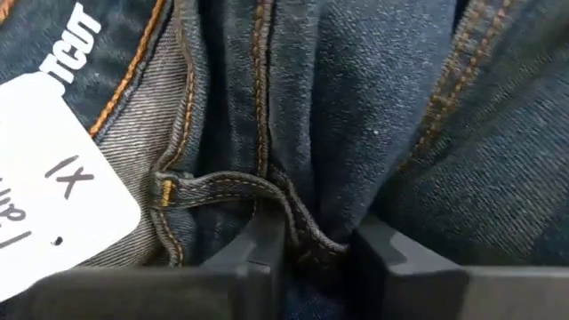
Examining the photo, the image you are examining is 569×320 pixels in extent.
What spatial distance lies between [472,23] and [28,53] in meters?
0.13

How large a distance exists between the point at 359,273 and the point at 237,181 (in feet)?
0.14

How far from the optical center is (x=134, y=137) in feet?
0.29

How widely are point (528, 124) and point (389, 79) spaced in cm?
3.9

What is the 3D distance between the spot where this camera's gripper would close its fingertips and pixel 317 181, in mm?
29

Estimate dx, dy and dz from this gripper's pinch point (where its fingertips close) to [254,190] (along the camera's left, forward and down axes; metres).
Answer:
(0.020, -0.019, -0.009)

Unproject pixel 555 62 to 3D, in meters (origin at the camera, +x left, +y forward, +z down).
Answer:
(-0.070, 0.074, -0.025)

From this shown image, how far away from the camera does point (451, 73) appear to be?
0.264ft

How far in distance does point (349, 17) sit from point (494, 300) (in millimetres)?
60

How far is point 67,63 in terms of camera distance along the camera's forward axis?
0.09 metres

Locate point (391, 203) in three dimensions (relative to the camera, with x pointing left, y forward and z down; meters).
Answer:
(-0.034, 0.090, 0.013)

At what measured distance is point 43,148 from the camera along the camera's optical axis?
8.5 centimetres

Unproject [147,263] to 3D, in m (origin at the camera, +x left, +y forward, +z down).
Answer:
(0.044, 0.091, 0.033)

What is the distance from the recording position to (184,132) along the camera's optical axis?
88 mm

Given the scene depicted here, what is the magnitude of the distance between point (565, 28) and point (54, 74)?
144 mm

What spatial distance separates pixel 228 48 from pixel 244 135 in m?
0.03

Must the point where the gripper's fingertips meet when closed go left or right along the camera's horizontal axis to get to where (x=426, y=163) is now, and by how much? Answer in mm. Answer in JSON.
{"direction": "right", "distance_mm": 33}

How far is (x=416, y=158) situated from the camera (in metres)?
0.09

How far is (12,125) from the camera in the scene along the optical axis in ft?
0.28

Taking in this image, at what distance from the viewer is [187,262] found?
9.5 centimetres

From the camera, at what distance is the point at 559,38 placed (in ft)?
0.24

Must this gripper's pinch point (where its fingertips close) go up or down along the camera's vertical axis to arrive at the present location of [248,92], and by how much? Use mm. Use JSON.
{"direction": "up", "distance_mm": 38}
